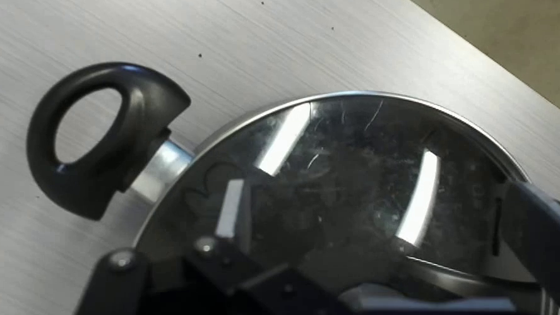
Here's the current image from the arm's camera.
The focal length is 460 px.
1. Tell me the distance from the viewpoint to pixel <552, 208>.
13.6 centimetres
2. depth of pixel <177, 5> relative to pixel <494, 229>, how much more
5.3 centimetres
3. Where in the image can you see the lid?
<338, 165>
